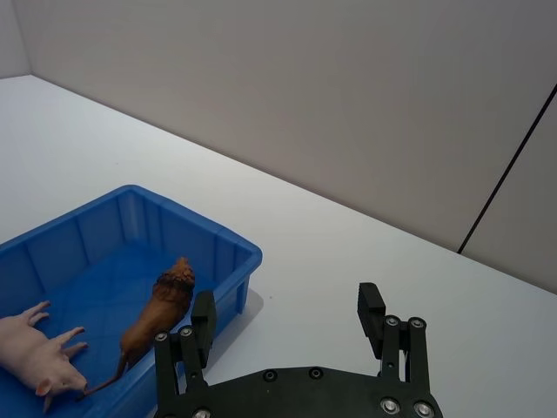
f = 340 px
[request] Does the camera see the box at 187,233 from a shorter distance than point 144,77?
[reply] Yes.
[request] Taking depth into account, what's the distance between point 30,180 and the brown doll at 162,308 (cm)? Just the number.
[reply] 34.9
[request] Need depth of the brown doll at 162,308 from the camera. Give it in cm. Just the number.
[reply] 27.2
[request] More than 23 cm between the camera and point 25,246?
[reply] Yes.
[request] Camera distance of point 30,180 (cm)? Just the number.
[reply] 47.7
